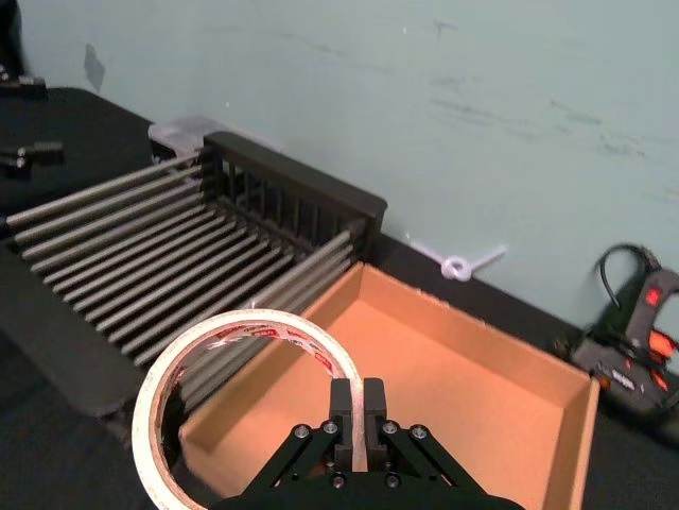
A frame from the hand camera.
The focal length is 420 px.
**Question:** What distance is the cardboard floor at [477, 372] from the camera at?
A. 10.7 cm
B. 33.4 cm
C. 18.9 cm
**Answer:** B.

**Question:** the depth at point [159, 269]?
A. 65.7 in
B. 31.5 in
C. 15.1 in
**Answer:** C.

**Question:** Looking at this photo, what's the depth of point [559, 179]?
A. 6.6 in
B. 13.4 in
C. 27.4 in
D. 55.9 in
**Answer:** B.

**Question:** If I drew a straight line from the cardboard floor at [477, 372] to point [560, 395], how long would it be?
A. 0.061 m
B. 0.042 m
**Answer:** A.

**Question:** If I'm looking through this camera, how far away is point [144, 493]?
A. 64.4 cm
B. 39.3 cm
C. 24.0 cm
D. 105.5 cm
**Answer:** C.

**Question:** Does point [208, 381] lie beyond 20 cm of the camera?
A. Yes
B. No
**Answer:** A.

